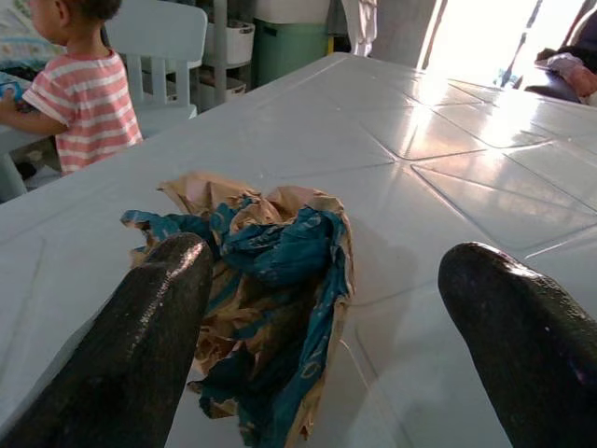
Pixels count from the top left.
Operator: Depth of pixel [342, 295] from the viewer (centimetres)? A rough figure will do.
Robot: 11 centimetres
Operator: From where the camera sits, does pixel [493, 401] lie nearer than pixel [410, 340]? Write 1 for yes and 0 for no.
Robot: 1
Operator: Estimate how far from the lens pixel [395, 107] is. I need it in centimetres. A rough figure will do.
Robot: 40 centimetres
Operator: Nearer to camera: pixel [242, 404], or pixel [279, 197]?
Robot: Pixel [242, 404]
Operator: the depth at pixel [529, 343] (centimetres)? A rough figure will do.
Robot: 7 centimetres
